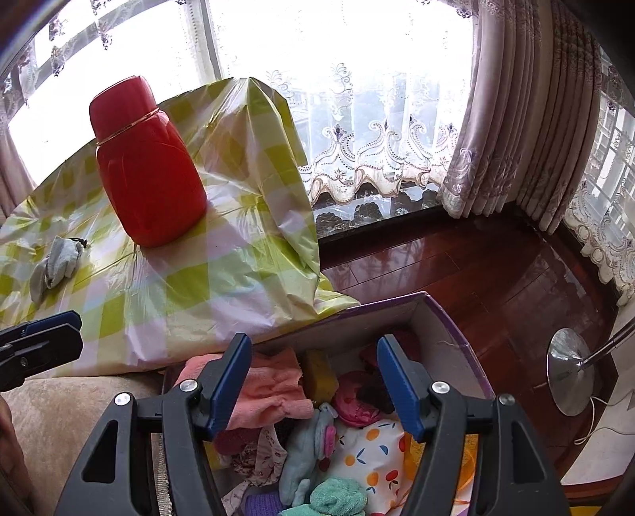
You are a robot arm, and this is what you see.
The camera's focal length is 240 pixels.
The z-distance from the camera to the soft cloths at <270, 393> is 21 centimetres.
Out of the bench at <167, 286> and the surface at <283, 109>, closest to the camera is the bench at <167, 286>.
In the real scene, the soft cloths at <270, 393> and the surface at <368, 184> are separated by 107 centimetres, point to point.
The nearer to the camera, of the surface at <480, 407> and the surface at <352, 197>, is the surface at <480, 407>.
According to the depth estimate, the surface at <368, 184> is 109 centimetres from the camera.
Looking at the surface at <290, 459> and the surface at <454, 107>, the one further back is the surface at <454, 107>.
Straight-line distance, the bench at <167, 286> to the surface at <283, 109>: 31 centimetres.
